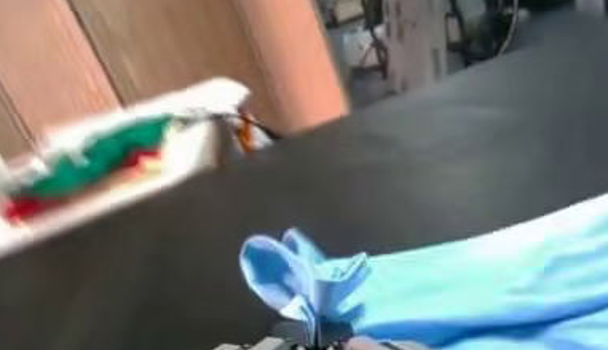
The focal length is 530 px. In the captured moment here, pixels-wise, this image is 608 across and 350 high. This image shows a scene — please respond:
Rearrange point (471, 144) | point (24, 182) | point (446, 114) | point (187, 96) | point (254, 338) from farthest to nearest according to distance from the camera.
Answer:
point (187, 96) > point (24, 182) > point (446, 114) > point (471, 144) > point (254, 338)

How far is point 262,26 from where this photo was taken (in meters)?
1.738

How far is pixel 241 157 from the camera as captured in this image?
0.613 meters

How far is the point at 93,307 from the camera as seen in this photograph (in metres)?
0.420

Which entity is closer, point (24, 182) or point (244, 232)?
point (244, 232)

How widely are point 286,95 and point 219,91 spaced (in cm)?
83.0

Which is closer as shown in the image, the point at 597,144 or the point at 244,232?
the point at 597,144

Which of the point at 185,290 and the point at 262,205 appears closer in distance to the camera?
the point at 185,290

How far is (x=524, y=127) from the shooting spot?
42.8 centimetres

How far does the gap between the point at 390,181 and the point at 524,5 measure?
12.365ft

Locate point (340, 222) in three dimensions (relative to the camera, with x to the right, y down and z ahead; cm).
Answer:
(2.8, 3.7, 39.9)

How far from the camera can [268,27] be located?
5.603ft

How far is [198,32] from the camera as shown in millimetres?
1770

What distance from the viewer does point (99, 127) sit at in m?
0.851

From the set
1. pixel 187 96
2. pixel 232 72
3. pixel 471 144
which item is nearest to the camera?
pixel 471 144

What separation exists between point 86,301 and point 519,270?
343mm

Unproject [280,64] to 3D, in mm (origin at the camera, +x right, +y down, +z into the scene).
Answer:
(-82, -367, 1782)

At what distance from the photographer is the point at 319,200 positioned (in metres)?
0.446

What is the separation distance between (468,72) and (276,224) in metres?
0.289

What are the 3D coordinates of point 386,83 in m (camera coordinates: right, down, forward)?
(0.531, -0.581, 3.426)

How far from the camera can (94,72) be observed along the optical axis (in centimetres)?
165.6

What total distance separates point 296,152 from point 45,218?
1.185 feet

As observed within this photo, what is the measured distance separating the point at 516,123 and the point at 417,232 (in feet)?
0.497
